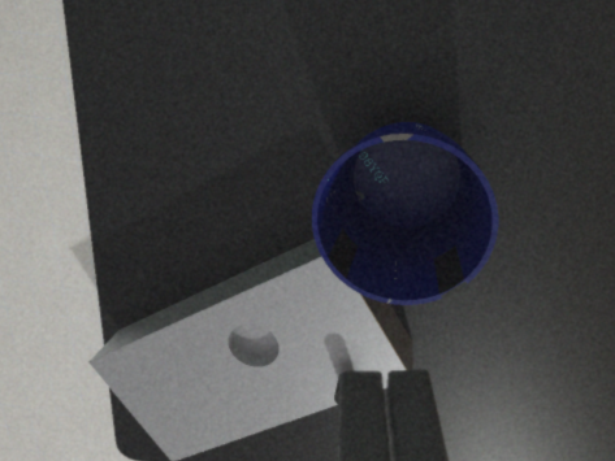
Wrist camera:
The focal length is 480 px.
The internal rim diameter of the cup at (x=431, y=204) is 7.2 cm.
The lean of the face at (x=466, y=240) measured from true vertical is 7 deg.
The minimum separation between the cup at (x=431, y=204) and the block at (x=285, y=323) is 1.0 cm.
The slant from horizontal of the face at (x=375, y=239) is 81 deg.
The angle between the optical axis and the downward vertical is 27 deg.
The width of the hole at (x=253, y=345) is 3.0 cm.
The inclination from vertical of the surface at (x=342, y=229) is 7 deg.
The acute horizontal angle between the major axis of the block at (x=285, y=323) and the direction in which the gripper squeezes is 28 deg.
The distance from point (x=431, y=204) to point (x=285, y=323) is 10.4 cm.
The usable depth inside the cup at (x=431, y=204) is 6.3 cm.
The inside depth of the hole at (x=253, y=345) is 0.8 cm.
